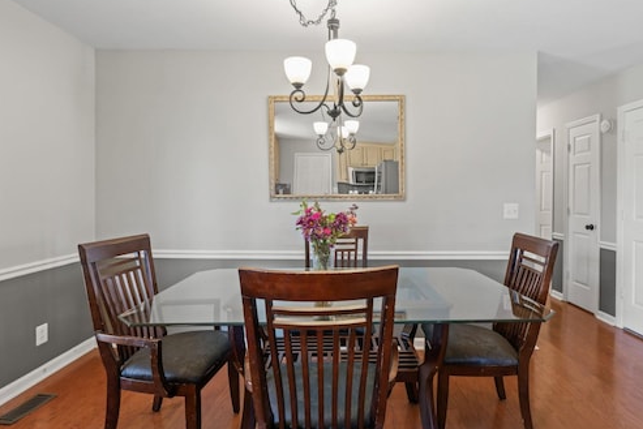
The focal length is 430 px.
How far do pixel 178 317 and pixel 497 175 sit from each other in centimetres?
252

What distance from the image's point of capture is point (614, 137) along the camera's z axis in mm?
3713

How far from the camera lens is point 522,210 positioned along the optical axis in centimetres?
323

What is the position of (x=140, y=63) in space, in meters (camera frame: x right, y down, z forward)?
(-1.39, -1.17, 3.37)

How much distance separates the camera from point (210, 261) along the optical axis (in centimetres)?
342

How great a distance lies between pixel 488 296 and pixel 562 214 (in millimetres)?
3163

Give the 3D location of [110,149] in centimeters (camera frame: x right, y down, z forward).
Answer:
(-162, -51, 343)

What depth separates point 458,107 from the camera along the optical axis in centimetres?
324

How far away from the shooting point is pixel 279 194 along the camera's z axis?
11.0 feet

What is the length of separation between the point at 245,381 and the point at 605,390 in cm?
219

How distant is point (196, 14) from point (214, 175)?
117 centimetres

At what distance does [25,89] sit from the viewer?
2.71 meters

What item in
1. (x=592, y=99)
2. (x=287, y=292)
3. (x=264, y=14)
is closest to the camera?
(x=287, y=292)

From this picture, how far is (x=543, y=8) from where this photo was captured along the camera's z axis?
7.95 feet

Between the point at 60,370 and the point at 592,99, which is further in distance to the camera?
the point at 592,99

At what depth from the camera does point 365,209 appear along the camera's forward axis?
131 inches

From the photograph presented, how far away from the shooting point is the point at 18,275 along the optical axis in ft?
8.85

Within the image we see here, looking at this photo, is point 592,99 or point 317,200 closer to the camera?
point 317,200

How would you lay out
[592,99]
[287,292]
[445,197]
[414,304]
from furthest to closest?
[592,99] > [445,197] > [414,304] > [287,292]

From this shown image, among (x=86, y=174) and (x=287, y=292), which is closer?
(x=287, y=292)

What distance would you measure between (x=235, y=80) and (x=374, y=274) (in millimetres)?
2561

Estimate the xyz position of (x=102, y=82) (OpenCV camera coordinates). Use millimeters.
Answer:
(-1675, -1018, 3396)

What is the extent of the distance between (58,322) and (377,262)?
2.24m
